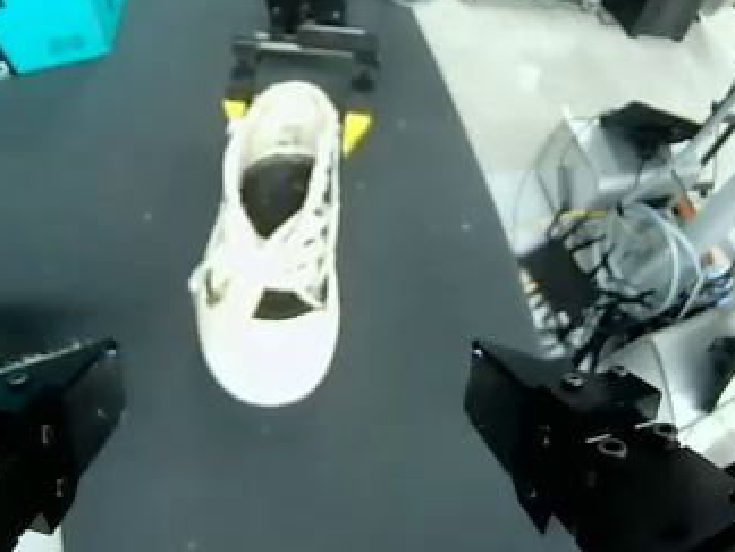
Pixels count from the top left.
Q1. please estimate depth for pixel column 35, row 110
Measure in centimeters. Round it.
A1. Roughly 40 centimeters

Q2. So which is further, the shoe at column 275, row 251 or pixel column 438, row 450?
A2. Pixel column 438, row 450

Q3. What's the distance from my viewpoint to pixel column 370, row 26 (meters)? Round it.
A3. Roughly 0.52 meters

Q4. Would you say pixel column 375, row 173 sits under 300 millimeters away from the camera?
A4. No

